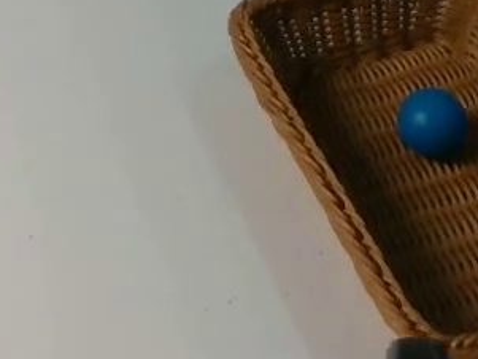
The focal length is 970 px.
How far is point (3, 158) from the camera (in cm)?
61.1
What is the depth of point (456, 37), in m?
0.690
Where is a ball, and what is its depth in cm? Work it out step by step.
Position in the image: (431, 115)
Edge pixels: (397, 123), (467, 123)
Apparent span = 467 - 397 = 70 px
Physical span: about 4.3 cm
Depth = focal length * physical span / apparent span = 970 * 4.3 / 70 = 59.6 cm
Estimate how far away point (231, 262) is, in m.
0.562
